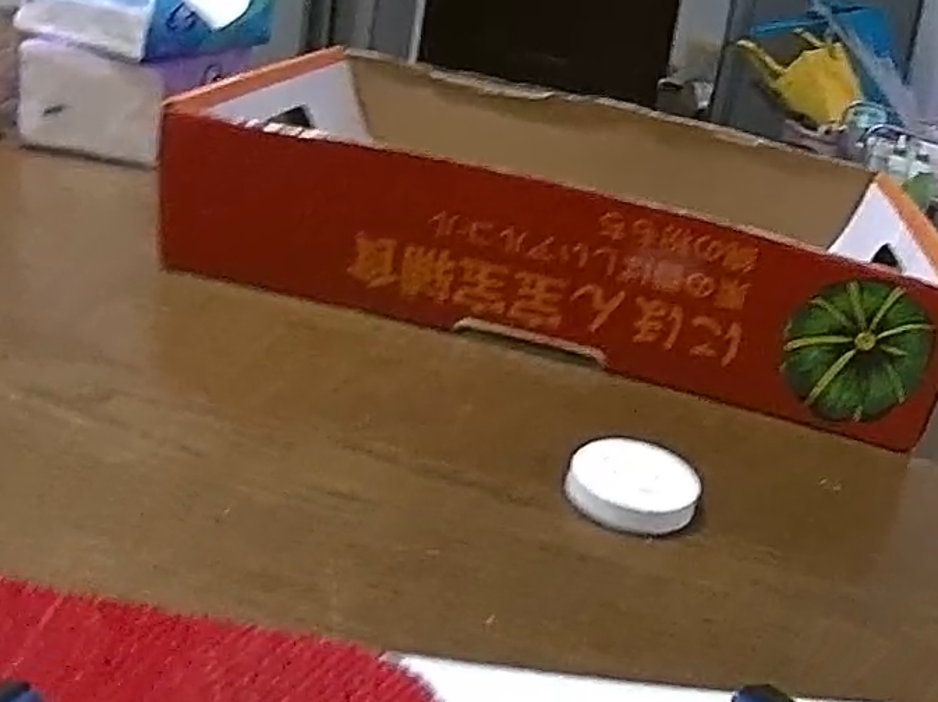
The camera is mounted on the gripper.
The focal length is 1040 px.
Operator: Give an estimate of the distance between the red cardboard box at (692,256) and the white round cap at (637,489). Answer in mm. Format: JSON
Robot: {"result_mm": 107}
Operator: Is the white round cap at (637,489) more than 20 millimeters in width? Format: JSON
Robot: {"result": true}
Operator: Of the red cardboard box at (692,256) and the white round cap at (637,489), which lies nearer to the camera? Format: JSON
Robot: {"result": "white round cap"}
